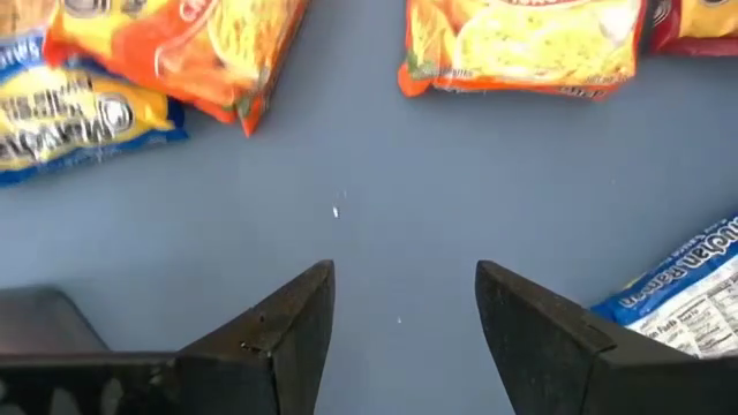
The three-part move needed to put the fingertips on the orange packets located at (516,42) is 6.7 centimeters right, 7.3 centimeters up and 12.3 centimeters forward.
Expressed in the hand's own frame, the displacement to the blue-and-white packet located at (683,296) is 16.0 centimeters right, 5.8 centimeters down and 7.8 centimeters forward.
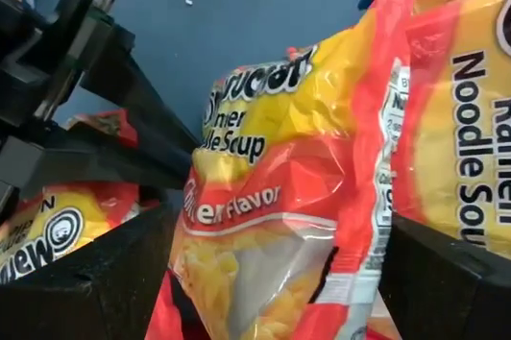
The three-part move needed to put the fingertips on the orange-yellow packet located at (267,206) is 0.3 centimeters left, 0.9 centimeters up and 0.8 centimeters back.
